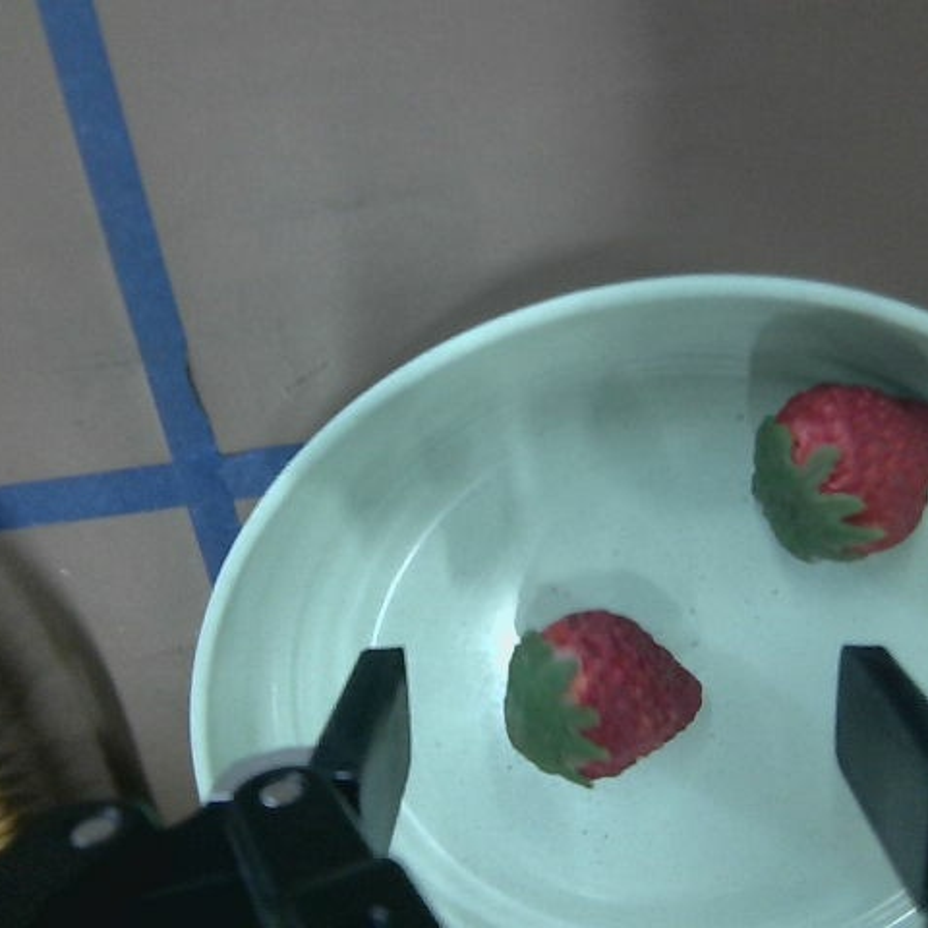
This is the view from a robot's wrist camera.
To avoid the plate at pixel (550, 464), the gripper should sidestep right.
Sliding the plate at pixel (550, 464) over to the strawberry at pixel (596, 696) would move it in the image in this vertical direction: down.
